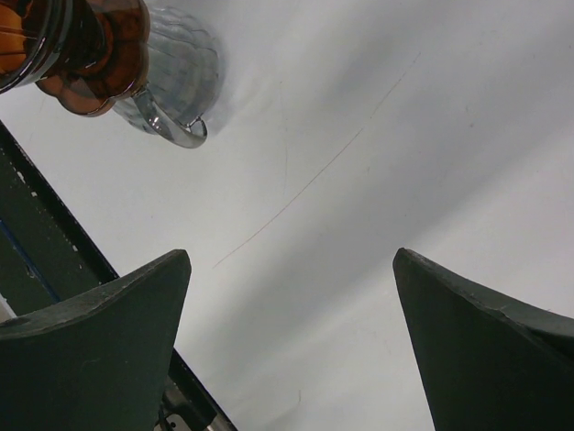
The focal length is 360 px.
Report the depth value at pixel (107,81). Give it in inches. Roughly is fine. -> 9 in
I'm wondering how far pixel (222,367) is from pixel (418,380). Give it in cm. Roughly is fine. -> 18 cm
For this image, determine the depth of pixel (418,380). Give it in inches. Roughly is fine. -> 12 in
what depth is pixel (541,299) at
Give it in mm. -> 272 mm
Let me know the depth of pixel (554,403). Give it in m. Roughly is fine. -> 0.06 m
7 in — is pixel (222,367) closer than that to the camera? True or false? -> False
